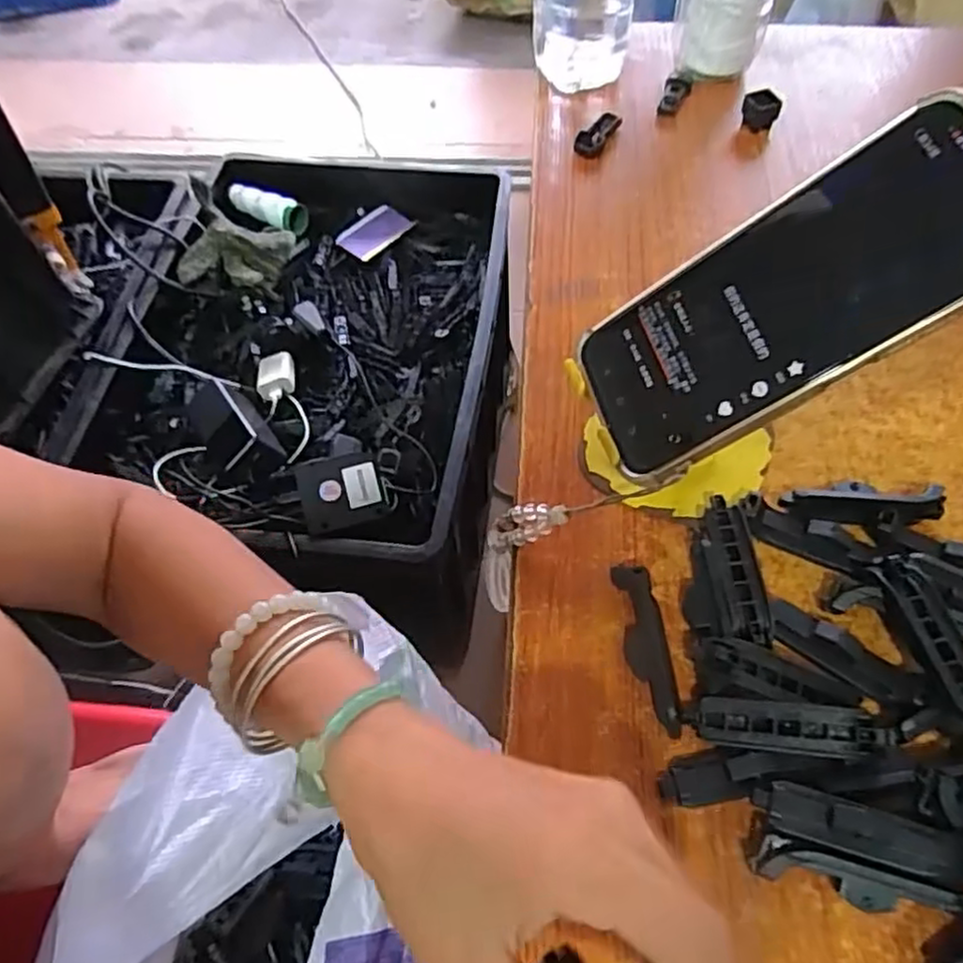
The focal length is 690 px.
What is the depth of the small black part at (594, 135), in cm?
47.3
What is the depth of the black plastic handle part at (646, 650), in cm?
29.5
